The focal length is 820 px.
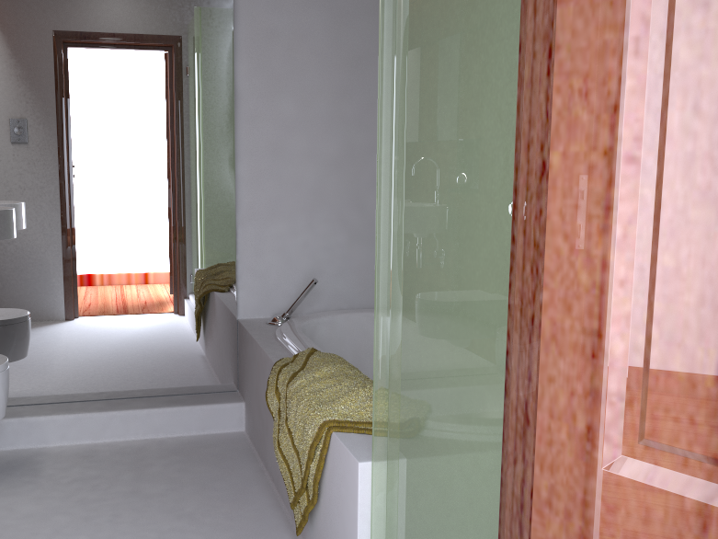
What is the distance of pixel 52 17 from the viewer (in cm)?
316

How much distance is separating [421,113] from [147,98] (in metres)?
1.99

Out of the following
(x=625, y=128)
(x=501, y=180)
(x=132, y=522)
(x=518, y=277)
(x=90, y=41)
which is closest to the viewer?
(x=625, y=128)

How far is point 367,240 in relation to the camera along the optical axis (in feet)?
12.1

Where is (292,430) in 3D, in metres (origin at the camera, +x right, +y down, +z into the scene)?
(-0.20, 0.47, 2.39)

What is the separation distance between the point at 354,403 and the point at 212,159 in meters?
1.60

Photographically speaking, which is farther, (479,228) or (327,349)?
(327,349)

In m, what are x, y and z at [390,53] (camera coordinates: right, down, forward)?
(0.07, -0.46, 1.77)

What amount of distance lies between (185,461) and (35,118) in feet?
4.85

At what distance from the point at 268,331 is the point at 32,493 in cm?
108

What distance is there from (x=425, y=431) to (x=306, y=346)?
130cm

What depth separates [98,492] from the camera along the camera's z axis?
278 centimetres

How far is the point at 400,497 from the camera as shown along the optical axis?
1807 mm

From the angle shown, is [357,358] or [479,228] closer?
[479,228]

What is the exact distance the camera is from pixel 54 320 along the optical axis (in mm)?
3311

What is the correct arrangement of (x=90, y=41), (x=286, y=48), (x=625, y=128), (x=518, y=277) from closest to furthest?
1. (x=625, y=128)
2. (x=518, y=277)
3. (x=90, y=41)
4. (x=286, y=48)

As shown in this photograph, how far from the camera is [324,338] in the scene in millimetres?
3470

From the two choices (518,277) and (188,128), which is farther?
(188,128)

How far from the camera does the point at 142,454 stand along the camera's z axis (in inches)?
124

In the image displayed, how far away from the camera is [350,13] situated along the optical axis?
11.6 ft

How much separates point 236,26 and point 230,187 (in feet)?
2.19

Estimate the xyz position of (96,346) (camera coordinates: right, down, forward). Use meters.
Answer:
(-1.10, 0.32, 3.38)

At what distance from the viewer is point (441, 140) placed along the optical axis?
1.54 metres
